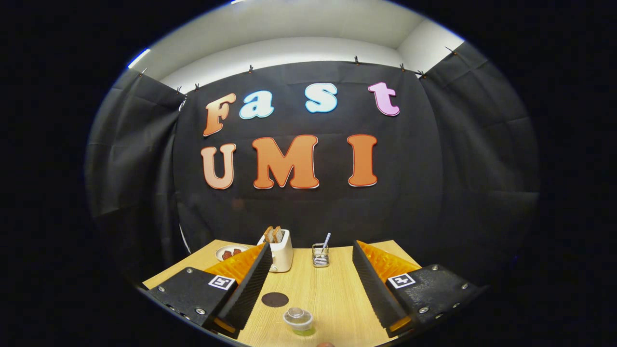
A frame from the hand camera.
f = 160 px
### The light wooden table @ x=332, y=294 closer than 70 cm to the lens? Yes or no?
yes

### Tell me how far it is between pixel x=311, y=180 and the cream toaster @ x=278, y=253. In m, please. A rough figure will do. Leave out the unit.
0.43

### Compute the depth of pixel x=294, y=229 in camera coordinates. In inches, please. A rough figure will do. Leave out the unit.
33

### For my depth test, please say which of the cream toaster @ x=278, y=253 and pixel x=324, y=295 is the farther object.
cream toaster @ x=278, y=253

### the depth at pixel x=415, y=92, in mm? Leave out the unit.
768

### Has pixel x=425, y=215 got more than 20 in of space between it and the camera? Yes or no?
yes

